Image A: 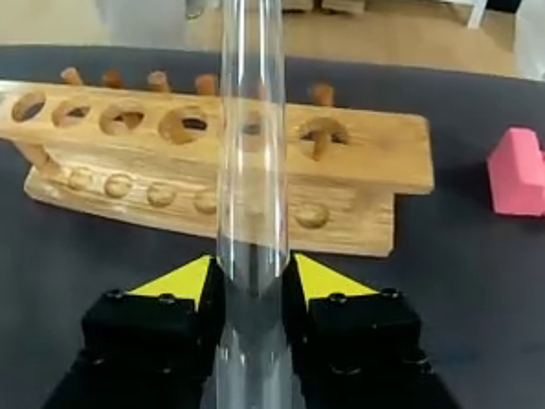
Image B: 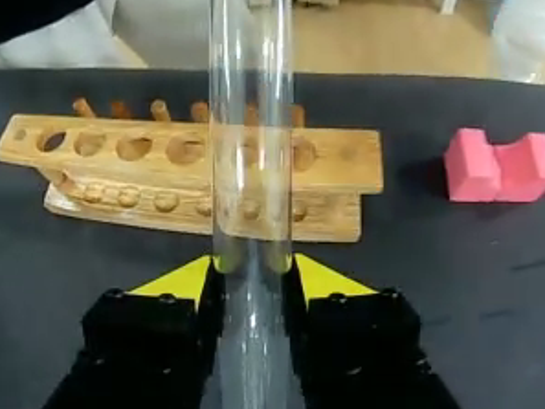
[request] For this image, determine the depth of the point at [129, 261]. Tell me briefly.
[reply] The point at [129, 261] is at a depth of 266 millimeters.
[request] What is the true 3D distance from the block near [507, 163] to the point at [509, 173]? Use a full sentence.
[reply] Taking depth into account, the block near [507, 163] and the point at [509, 173] are 8 millimeters apart.
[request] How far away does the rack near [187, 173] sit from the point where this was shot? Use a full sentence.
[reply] The estimated depth of the rack near [187, 173] from the camera is 197 millimeters.
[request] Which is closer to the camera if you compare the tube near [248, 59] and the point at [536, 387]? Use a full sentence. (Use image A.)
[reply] Comparing the tube near [248, 59] with the point at [536, 387], the nearer to the camera is the tube near [248, 59].
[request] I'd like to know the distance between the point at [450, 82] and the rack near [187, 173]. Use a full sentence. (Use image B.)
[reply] The point at [450, 82] and the rack near [187, 173] are 263 millimeters apart.
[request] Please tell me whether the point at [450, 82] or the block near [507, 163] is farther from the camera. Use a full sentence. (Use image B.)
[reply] In terms of distance to the camera, between the point at [450, 82] and the block near [507, 163] the larger belongs to the point at [450, 82].
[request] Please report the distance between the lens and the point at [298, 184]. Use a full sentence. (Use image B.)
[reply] Measured from the camera, the point at [298, 184] is 193 millimeters away.
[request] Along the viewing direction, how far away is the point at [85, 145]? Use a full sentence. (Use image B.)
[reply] From the lens, the point at [85, 145] is about 215 millimeters away.
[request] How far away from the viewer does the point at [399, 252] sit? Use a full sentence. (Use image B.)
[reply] The range from the camera to the point at [399, 252] is 263 millimeters.
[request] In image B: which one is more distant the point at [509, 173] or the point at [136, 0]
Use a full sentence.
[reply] Of the point at [509, 173] and the point at [136, 0], the one farther from the camera is the point at [136, 0].
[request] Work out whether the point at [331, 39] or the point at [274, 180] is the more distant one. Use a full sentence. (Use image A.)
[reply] Between the point at [331, 39] and the point at [274, 180], the greater distance from the camera belongs to the point at [331, 39].
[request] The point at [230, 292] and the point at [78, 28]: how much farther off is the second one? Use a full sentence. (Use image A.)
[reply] With the point at [230, 292] set to zero depth, the point at [78, 28] sits at 1415 millimeters.
